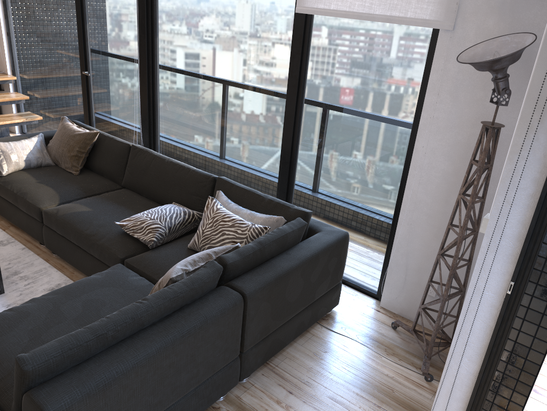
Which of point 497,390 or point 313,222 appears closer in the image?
point 497,390

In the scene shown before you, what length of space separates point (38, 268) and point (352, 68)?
99.6 inches

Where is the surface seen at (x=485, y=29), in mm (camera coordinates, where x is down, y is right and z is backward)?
(-927, 1075, -2403)

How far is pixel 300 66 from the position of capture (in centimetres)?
321

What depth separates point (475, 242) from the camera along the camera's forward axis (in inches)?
100

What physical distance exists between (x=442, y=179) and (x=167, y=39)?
101 inches

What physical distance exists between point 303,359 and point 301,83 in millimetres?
1810

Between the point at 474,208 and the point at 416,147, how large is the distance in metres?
0.56

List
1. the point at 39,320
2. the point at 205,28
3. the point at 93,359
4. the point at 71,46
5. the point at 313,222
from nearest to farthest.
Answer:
the point at 93,359 < the point at 39,320 < the point at 313,222 < the point at 205,28 < the point at 71,46

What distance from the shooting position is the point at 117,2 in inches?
168

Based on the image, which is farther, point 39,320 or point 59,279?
point 59,279

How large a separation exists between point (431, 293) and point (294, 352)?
0.95 metres

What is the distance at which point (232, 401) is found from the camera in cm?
239

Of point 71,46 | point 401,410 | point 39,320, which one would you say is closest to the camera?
point 39,320

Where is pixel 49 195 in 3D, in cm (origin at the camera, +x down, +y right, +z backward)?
(-13, -169, -357)

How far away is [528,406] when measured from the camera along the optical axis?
8.48ft

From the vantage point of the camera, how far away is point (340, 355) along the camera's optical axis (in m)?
2.78

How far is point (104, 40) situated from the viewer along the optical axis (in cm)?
453

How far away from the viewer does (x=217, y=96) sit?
381 cm

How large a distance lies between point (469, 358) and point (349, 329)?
46.4 inches

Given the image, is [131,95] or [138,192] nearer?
[138,192]

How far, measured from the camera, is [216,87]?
12.4 ft

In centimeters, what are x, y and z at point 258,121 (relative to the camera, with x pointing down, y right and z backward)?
(-70, -11, -361)
